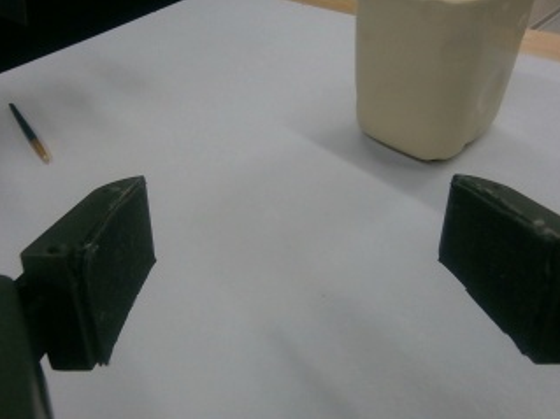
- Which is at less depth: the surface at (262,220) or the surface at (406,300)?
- The surface at (406,300) is nearer the lens.
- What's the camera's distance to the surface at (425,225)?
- About 9.1 inches.
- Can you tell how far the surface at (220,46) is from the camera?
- I'd estimate 18.0 inches.
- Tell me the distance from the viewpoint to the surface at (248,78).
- Roughly 15.4 inches.
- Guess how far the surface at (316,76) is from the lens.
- Roughly 14.8 inches from the viewpoint.
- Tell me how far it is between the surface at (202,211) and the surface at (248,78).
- I'd say 7.4 inches.
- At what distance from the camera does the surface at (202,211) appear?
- I'd say 10.4 inches.
